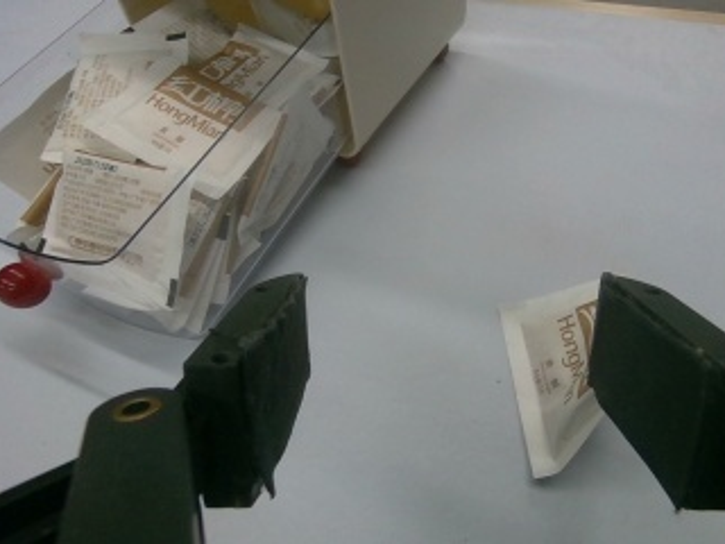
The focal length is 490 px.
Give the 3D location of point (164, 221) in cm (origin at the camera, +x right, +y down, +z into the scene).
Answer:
(-6.9, -1.8, 18.0)

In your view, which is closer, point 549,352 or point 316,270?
point 549,352

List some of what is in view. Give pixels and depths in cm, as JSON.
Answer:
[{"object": "red knob", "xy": [21, 282], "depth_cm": 18.9}]

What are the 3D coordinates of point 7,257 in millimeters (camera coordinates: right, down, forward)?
(-173, -7, 255)

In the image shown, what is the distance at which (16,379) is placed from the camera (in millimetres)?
205

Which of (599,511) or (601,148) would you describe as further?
(601,148)

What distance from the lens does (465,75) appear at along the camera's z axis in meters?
0.313

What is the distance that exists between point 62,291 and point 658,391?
242mm

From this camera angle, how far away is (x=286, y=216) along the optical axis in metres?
0.220

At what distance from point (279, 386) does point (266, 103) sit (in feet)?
0.502

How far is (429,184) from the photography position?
0.248 meters

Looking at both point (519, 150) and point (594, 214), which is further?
point (519, 150)

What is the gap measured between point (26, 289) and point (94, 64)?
101 millimetres

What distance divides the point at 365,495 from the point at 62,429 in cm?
11.5

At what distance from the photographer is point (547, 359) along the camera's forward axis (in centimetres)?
17.1

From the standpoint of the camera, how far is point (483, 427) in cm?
16.4

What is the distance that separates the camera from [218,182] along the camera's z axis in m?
0.190

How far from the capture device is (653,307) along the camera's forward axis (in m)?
0.079
